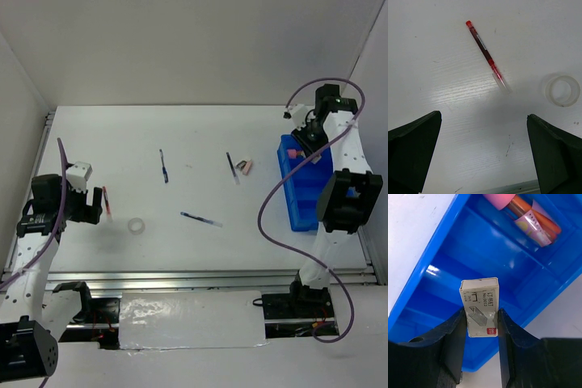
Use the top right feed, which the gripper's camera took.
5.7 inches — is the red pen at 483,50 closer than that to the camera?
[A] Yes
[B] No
[B]
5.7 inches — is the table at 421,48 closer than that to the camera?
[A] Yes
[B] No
[B]
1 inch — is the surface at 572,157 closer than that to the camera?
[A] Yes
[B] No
[B]
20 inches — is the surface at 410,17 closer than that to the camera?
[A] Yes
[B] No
[A]
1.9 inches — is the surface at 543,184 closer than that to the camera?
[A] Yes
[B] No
[B]
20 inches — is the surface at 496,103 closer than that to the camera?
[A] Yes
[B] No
[A]
